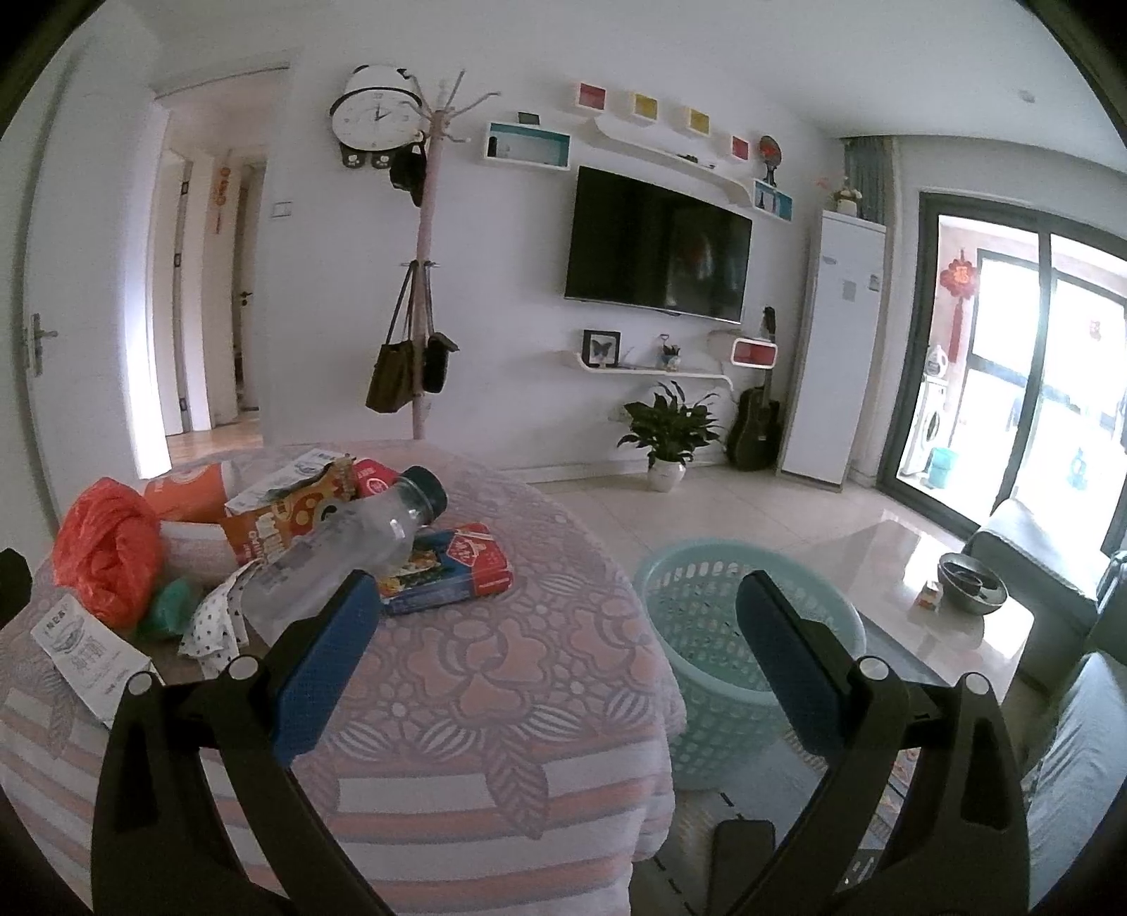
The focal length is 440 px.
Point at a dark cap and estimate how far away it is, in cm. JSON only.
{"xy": [428, 485], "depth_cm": 29.1}
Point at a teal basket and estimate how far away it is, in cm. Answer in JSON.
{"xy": [687, 586], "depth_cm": 50.8}
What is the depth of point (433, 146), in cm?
121.6
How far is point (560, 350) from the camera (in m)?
1.945
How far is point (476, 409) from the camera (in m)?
1.895
